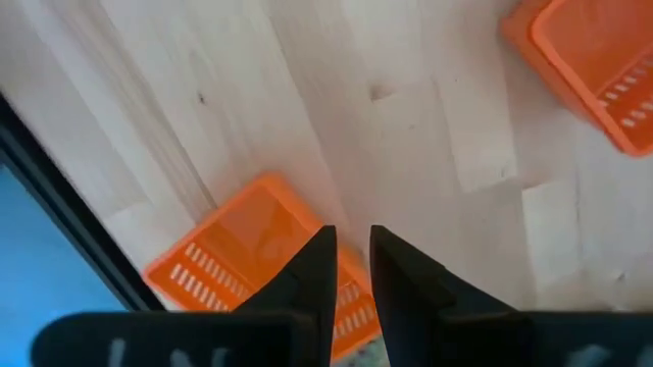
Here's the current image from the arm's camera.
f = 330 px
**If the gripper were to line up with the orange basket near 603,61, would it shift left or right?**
right

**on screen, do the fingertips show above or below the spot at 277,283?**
above

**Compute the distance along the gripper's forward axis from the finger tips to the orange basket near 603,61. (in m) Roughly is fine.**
0.14 metres

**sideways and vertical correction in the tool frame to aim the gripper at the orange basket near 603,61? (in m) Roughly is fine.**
right: 0.18 metres; up: 0.06 metres

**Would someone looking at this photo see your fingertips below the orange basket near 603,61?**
yes

